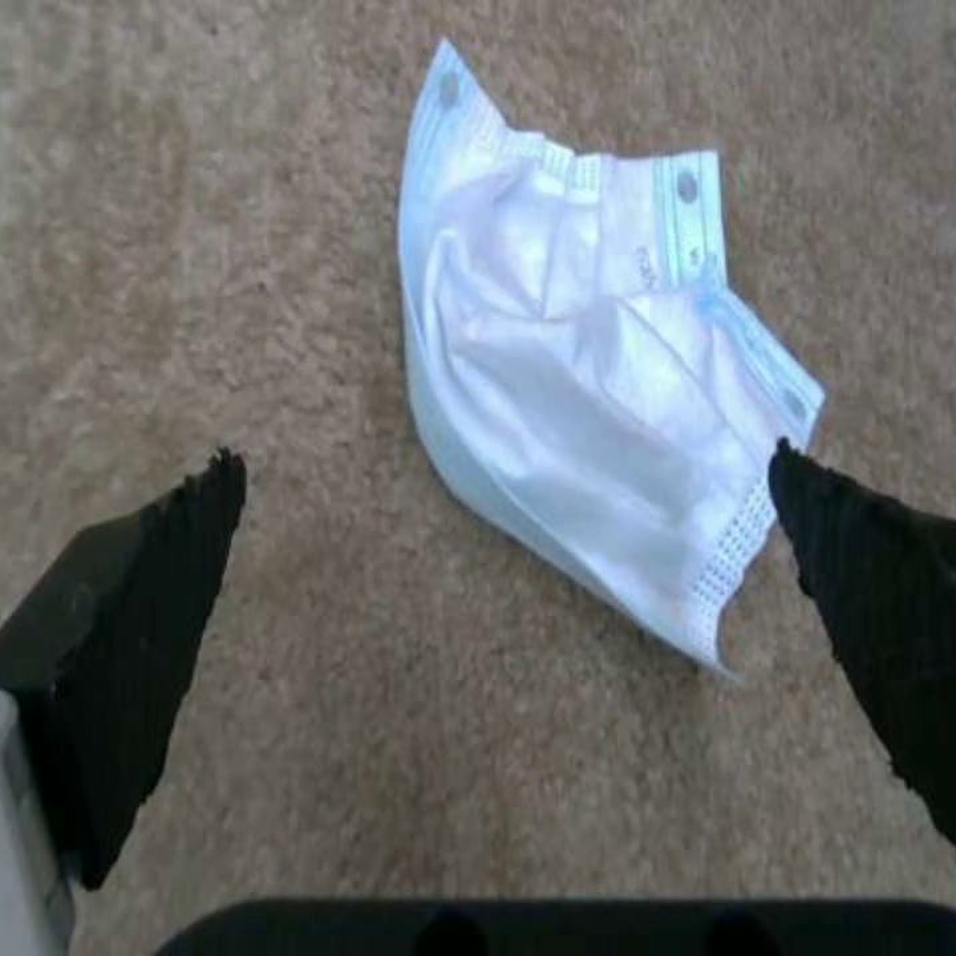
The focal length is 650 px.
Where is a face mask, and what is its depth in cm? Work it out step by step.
Position in the image: (598, 413)
Opposite edges: (401, 282), (805, 448)
Size in pixels = sqrt((805 - 401)^2 + (448 - 282)^2) = 437 px
Actual size ≈ 10.6 cm
Distance from the camera = focal length * actual size / size in pixels = 650 * 10.6 / 437 = 15.8 cm
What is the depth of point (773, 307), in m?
0.19
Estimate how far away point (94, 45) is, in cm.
16.8
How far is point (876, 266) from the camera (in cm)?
20.1
